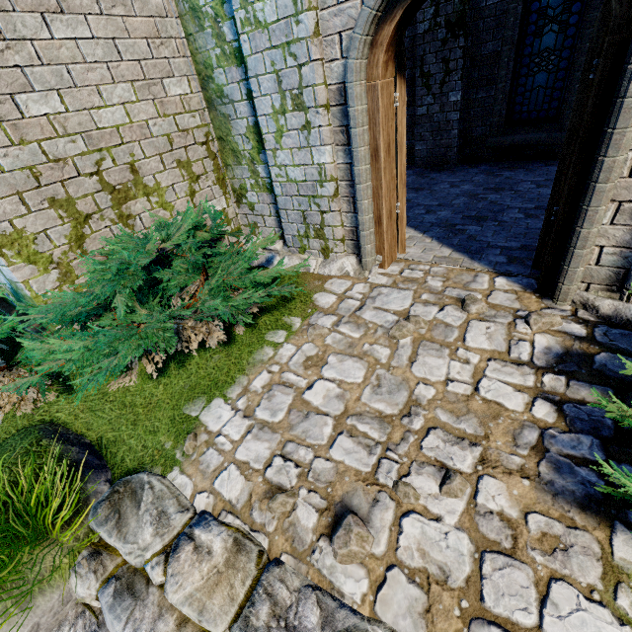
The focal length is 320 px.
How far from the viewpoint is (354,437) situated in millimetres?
2564

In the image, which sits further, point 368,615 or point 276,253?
point 276,253

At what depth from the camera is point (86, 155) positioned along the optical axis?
3449 mm

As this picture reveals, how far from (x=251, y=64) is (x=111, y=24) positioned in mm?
1524

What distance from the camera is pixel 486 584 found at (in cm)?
176

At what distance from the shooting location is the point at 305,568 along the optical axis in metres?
2.03

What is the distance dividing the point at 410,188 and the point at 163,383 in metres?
6.17

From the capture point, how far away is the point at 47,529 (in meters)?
2.35

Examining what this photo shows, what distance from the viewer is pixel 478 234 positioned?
15.0 feet

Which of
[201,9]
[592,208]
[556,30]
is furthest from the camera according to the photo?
[556,30]

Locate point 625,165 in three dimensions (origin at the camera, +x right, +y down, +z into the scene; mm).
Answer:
(2342, -1139, 2391)

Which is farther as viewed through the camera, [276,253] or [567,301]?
[276,253]

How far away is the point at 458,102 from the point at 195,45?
18.9 ft

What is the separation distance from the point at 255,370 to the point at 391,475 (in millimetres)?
1671

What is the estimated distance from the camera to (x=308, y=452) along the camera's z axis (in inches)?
99.7

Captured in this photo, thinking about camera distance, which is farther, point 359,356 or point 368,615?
point 359,356

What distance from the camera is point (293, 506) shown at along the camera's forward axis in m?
2.27

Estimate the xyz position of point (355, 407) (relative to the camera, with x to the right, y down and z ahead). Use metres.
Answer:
(0.35, 0.81, 2.79)

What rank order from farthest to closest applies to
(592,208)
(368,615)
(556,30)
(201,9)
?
(556,30) → (201,9) → (592,208) → (368,615)

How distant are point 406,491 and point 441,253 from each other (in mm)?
3148

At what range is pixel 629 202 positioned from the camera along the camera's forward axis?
2494mm

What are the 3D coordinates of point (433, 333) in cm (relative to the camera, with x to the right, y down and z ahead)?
(116, 17, 313)

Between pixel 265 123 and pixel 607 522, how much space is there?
4632 mm
